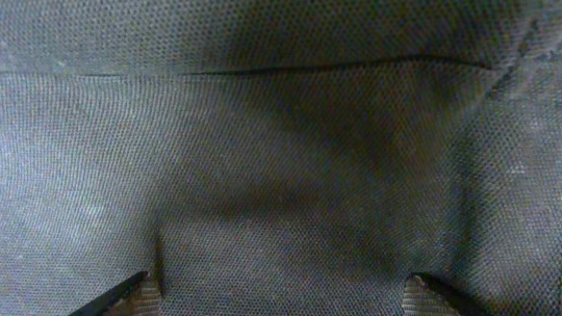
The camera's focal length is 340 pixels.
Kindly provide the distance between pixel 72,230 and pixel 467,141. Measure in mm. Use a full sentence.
distance from pixel 72,230 to pixel 467,141 is roughly 117 mm

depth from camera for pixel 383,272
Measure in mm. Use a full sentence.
Seen from the camera, pixel 383,272 lies at a depth of 95 mm.

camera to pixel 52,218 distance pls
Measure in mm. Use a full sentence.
Pixel 52,218 is at a depth of 105 mm.

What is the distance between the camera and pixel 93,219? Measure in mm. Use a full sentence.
Relative to the camera, pixel 93,219 sits at a depth of 104 mm.

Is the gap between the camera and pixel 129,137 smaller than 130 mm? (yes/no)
Yes.

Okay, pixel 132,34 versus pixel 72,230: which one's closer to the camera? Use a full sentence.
Checking pixel 132,34 against pixel 72,230, the one with less depth is pixel 132,34.

